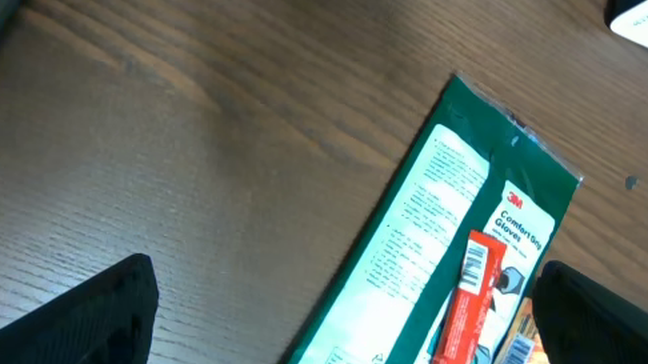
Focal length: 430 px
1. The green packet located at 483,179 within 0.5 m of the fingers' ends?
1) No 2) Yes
2
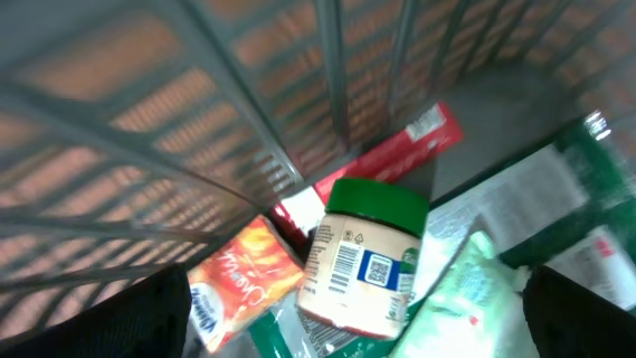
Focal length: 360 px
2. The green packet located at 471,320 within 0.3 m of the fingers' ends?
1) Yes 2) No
1
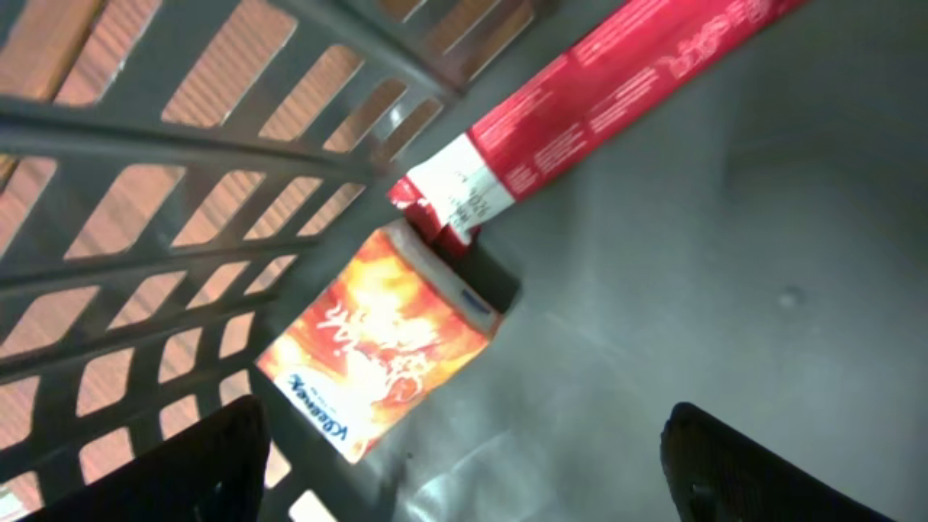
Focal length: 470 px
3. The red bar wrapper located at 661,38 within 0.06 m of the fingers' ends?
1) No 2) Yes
1
